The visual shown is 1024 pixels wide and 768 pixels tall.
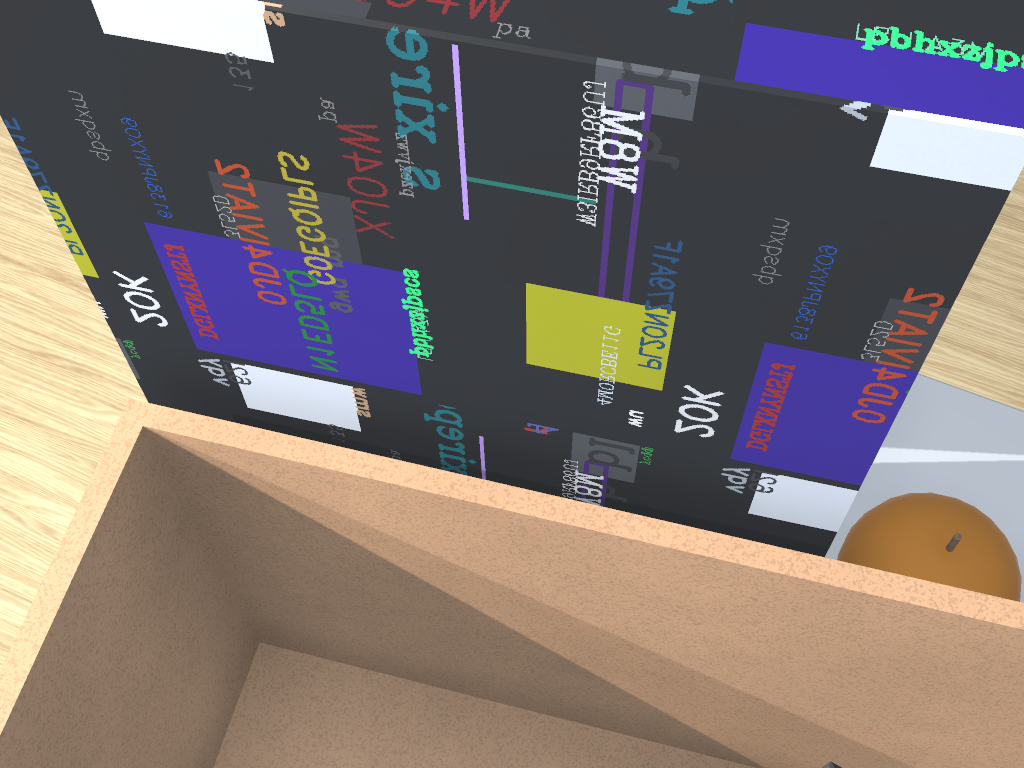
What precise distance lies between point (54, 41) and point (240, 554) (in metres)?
0.198

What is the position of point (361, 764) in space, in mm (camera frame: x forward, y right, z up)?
(451, -53, -134)

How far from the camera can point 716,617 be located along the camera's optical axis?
34.1cm

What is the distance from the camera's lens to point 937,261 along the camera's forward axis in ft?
0.748

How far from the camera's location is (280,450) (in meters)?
0.326

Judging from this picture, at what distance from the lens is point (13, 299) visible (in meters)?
1.529

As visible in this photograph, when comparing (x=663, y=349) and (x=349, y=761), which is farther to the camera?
(x=349, y=761)

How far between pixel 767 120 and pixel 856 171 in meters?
0.018

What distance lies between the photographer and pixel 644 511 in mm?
343

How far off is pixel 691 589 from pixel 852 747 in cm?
11.4

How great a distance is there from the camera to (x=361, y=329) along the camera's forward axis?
0.297m

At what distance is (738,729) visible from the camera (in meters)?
0.417

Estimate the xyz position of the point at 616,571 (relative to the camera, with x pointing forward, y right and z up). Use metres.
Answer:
(0.332, 0.027, -0.049)

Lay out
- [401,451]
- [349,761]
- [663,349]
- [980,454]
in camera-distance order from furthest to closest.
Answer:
[980,454]
[349,761]
[401,451]
[663,349]

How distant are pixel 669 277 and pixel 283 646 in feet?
0.900

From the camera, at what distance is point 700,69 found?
0.673 feet

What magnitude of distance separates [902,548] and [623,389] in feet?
0.611

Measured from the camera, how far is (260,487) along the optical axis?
34.5 centimetres

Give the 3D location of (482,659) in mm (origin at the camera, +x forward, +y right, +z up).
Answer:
(423, -10, -91)

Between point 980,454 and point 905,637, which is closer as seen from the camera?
point 905,637

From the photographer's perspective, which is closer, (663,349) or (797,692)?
(663,349)

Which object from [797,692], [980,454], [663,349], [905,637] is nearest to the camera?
[663,349]

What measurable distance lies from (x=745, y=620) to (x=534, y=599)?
2.41 inches
